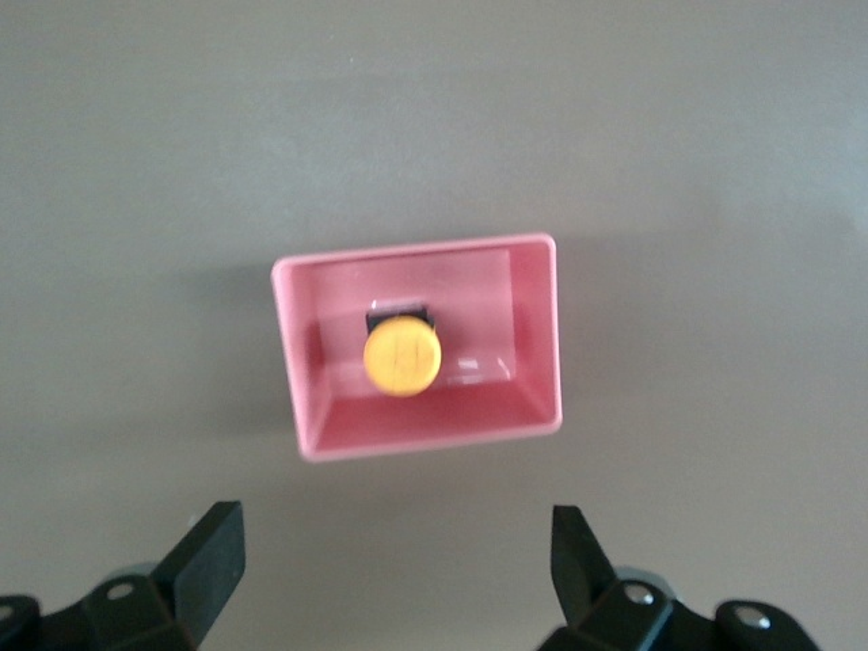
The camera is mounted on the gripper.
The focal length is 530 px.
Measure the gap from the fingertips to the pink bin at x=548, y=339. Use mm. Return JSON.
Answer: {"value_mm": 157}
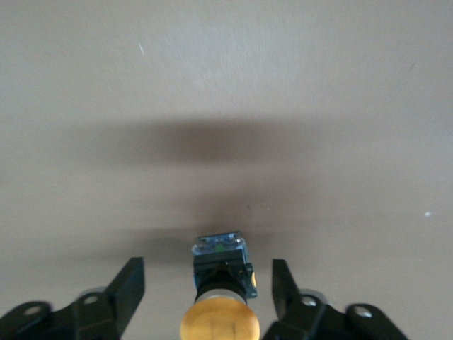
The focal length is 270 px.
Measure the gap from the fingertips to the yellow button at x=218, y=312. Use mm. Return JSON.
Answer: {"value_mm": 41}
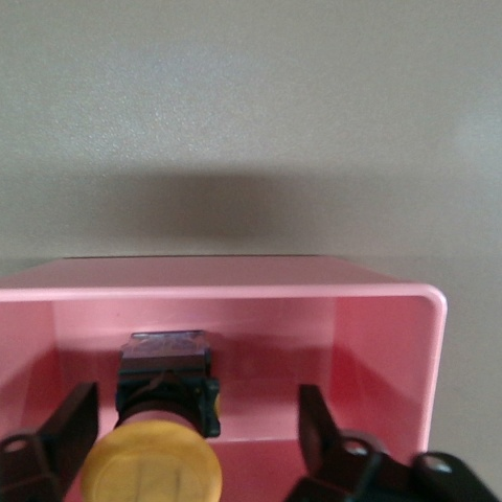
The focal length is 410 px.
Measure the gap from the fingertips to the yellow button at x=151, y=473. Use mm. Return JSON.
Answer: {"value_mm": 60}
